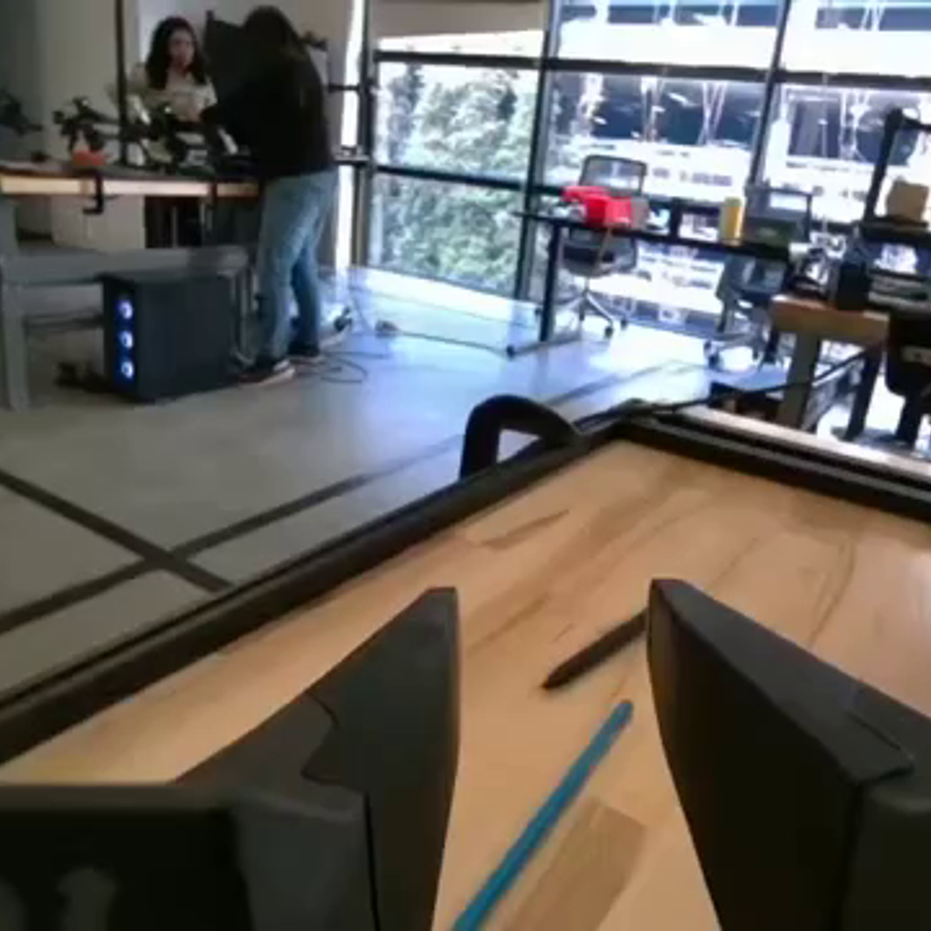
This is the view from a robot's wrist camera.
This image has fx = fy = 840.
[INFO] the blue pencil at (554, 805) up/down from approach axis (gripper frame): 0.19 m down
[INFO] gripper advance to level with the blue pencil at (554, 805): 0.18 m
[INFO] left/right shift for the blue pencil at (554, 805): 0.02 m to the right
